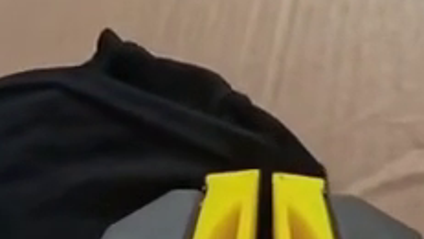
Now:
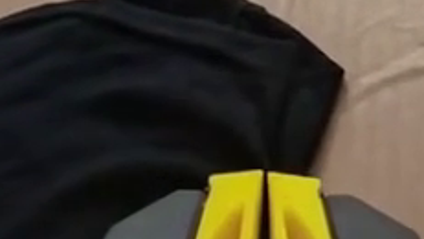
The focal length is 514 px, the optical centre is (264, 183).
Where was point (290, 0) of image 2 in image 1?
[278, 83]
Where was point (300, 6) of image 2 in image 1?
[287, 91]
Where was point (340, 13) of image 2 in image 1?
[330, 102]
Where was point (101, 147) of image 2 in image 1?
out of view
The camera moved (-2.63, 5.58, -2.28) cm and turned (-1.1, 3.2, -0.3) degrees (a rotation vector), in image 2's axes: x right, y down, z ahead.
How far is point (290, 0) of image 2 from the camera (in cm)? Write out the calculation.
Same point in image 1: (278, 83)
Lens distortion: too large to triangulate
Depth by eye ≈ 33.8 cm
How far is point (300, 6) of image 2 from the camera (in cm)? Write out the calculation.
Same point in image 1: (287, 91)
Lens distortion: too large to triangulate
Depth by eye ≈ 33.3 cm
